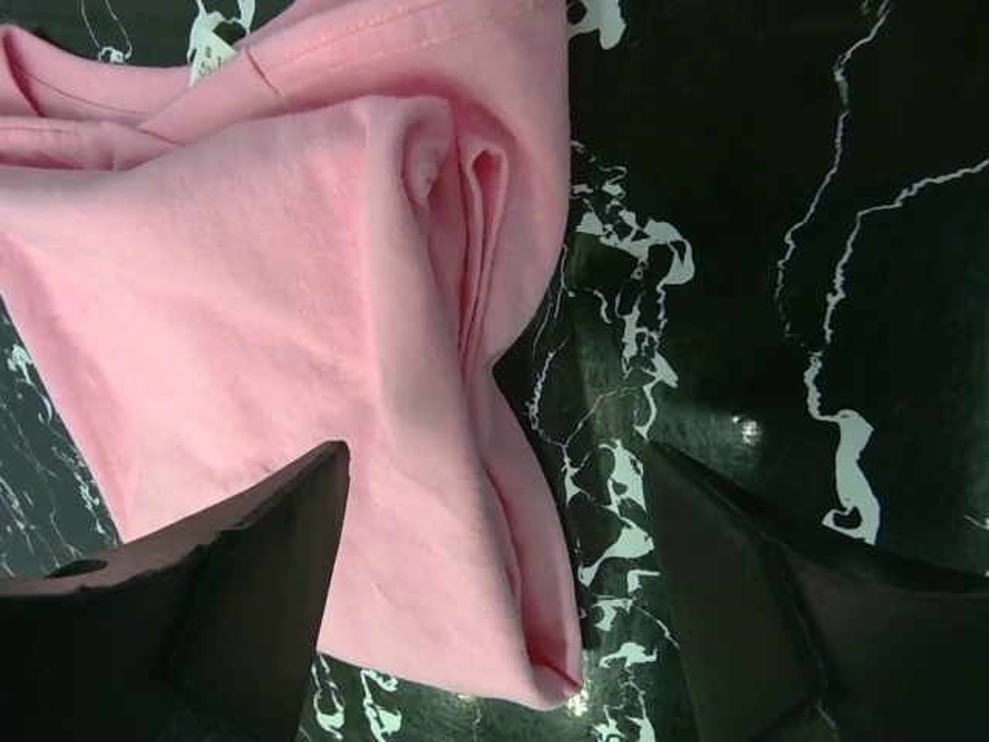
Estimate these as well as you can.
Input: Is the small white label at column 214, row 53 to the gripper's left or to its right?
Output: Left
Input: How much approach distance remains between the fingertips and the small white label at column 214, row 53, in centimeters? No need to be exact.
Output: Roughly 11 centimeters
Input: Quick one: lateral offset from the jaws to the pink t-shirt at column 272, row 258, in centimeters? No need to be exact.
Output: Left 6 centimeters
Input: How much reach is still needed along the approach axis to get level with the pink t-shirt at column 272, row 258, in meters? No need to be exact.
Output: Roughly 0.05 meters
